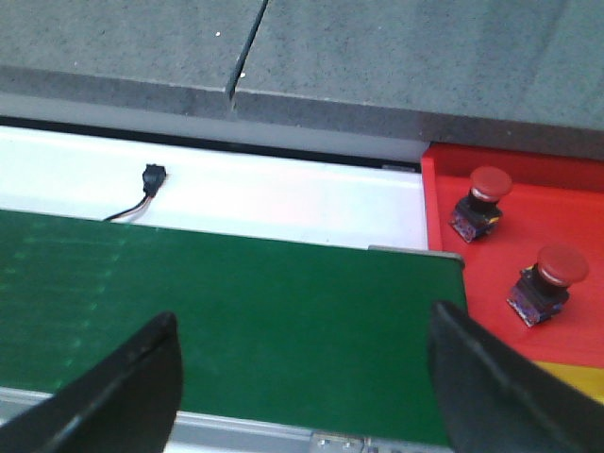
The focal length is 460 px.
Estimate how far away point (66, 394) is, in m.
0.078
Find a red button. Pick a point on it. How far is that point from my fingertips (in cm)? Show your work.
Where the fingertips would meet: pixel (311, 342), depth: about 11.7 cm
Red button: pixel (562, 266), depth: about 37.5 cm
Ahead = object depth - fingertip depth = 37.5 - 11.7 = 25.8 cm
Right of the fingertips: about 20.8 cm
Down from the fingertips: about 0.9 cm
Straight-line distance = sqrt(ahead^2 + right^2 + down^2) = sqrt(25.8^2 + 20.8^2 + 0.9^2) = 33.2 cm
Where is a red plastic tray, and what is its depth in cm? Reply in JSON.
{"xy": [554, 205], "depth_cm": 52.0}
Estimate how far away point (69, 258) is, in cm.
36.7
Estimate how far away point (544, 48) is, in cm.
55.9
